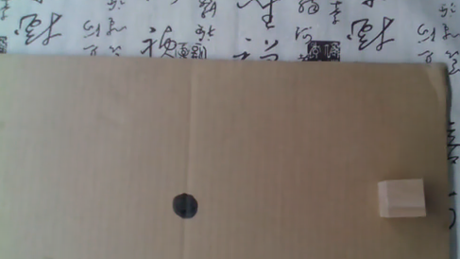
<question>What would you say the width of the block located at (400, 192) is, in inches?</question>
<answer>Approximately 1.3 in</answer>
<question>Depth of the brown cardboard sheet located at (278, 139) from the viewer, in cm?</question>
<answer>Approximately 32.7 cm</answer>
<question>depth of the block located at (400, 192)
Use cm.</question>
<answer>Approximately 31.7 cm</answer>
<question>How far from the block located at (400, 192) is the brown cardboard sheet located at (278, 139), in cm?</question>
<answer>Approximately 10.0 cm</answer>
